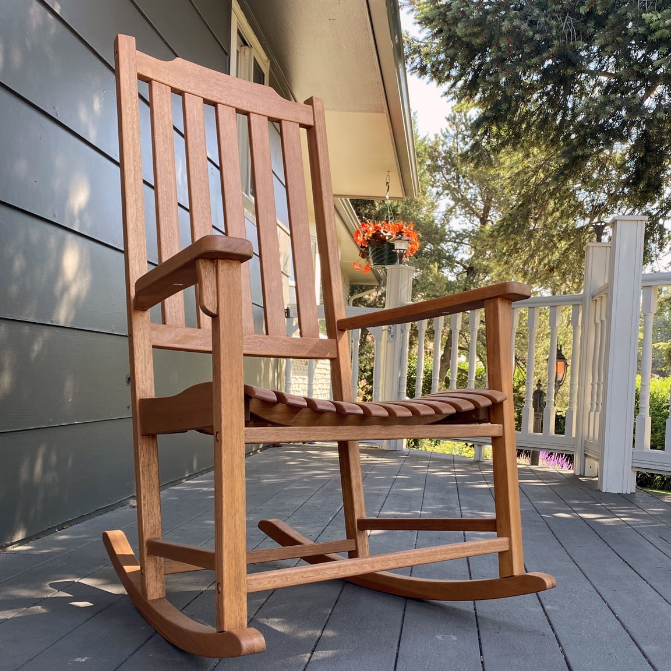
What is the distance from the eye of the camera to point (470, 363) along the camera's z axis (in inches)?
141

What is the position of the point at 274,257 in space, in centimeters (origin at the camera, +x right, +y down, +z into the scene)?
(-14, -18, 152)

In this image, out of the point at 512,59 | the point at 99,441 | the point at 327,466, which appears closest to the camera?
the point at 99,441

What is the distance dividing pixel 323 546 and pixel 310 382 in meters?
2.76

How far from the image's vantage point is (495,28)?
677cm

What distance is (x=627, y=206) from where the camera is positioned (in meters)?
7.41

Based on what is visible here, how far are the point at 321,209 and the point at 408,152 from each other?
3.77 meters

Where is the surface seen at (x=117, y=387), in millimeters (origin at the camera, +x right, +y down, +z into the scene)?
(-724, 171, 2154)

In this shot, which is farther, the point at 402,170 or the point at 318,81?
the point at 402,170

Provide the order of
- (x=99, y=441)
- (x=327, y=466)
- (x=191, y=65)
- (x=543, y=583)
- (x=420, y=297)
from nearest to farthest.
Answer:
(x=543, y=583)
(x=191, y=65)
(x=99, y=441)
(x=327, y=466)
(x=420, y=297)

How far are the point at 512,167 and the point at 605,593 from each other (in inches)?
317

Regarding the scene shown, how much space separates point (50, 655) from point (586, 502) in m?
2.06

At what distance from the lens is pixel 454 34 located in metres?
7.15

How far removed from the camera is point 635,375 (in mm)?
2713

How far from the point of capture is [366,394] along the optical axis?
11484mm

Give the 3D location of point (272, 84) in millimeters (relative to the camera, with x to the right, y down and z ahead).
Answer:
(-423, -1681, 4332)

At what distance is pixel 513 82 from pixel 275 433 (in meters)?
7.01

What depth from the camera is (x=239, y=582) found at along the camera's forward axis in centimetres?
90

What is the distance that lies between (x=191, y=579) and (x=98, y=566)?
0.24 meters

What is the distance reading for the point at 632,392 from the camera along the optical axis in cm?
270

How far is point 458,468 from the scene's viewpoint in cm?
337

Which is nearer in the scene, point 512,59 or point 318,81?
point 318,81

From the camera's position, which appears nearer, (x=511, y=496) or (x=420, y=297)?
(x=511, y=496)
